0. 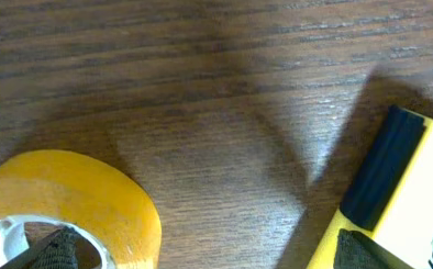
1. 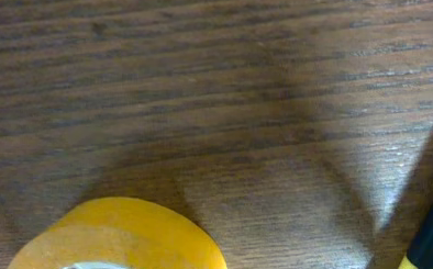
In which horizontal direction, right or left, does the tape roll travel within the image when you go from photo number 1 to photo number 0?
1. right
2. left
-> 2
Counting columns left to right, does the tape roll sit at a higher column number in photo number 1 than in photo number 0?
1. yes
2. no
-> 1
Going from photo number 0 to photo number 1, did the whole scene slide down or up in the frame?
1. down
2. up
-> 1
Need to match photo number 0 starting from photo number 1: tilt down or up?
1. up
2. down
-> 2
